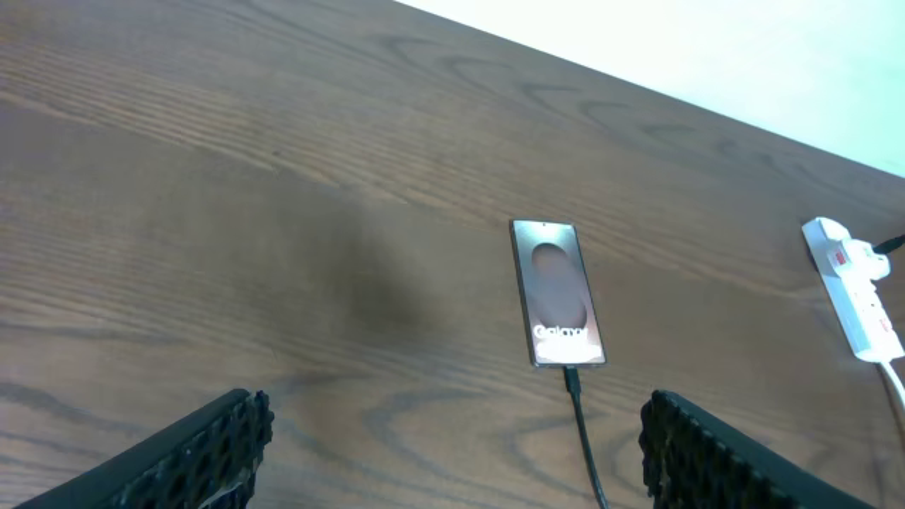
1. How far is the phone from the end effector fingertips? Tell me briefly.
Around 15.2 inches, I'd say.
